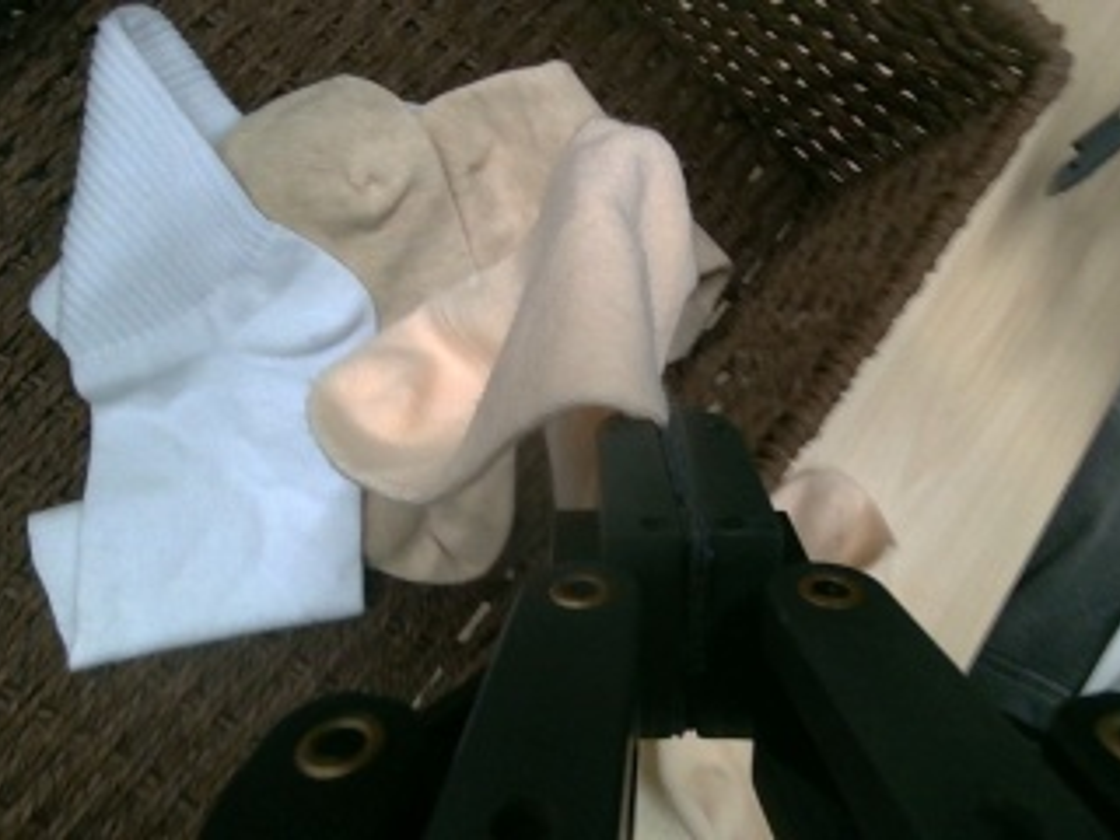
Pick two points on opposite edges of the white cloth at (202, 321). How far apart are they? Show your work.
Actual span ≈ 17.8 cm
Edges: (197, 640), (206, 73)
Span in the image = √((206 − 197)² + (640 − 73)²) = 567 px
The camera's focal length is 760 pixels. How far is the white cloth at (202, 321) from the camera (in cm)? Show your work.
Depth = focal length × actual span / span in the image = 760 × 17.8 / 567 = 23.9 cm
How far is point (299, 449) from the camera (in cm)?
23.7
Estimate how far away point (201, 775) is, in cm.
23.1
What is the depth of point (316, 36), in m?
0.26
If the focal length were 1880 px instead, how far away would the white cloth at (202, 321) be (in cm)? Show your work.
Depth = focal length × actual span / span in the image = 1880 × 17.8 / 567 = 59.0 cm
